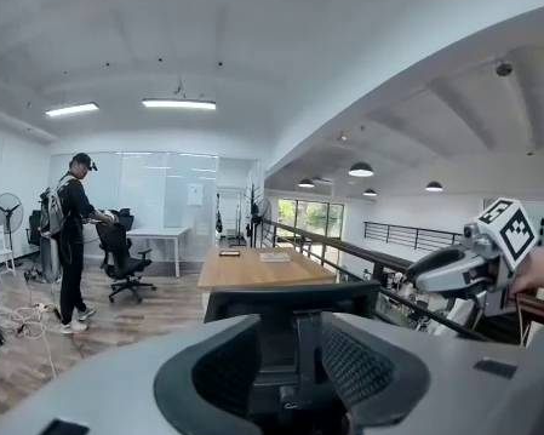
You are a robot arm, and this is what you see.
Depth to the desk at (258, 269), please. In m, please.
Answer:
Around 1.401 m
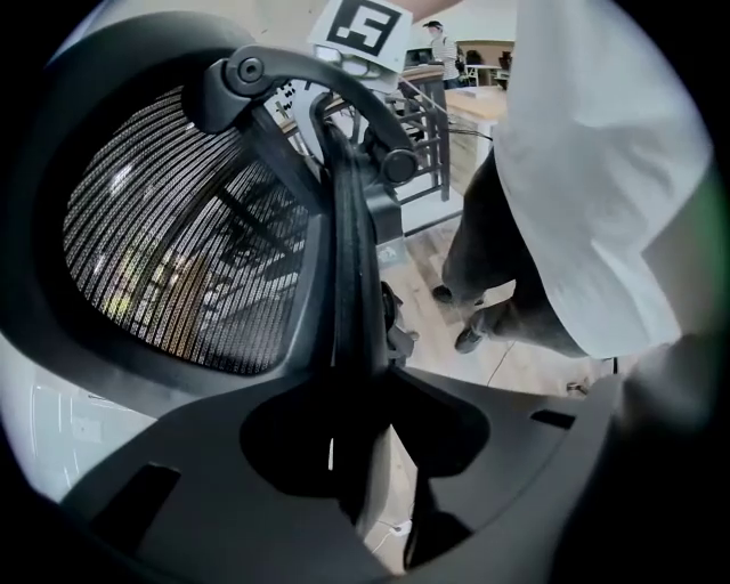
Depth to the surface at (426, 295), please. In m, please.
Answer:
Around 1.055 m
